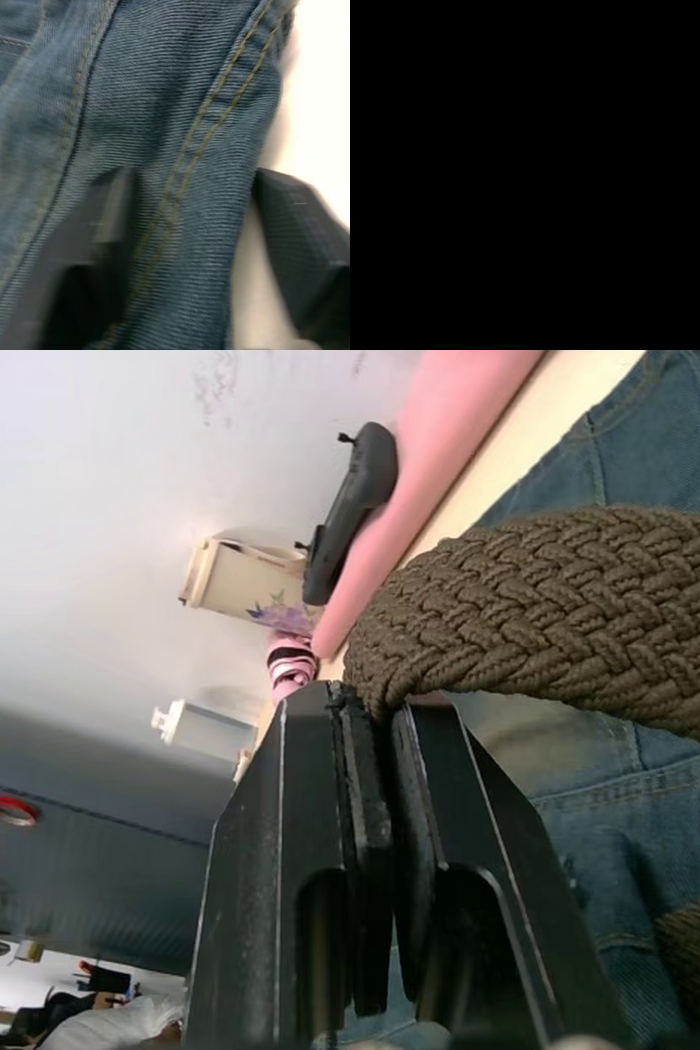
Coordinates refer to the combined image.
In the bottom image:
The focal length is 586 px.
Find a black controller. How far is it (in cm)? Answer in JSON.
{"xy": [355, 498], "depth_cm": 56.3}
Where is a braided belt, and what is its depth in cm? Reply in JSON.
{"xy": [599, 619], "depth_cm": 6.8}
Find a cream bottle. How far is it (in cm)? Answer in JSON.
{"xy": [235, 574], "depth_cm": 75.8}
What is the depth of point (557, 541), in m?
0.074
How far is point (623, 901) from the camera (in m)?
0.187
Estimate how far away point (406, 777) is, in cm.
6.6
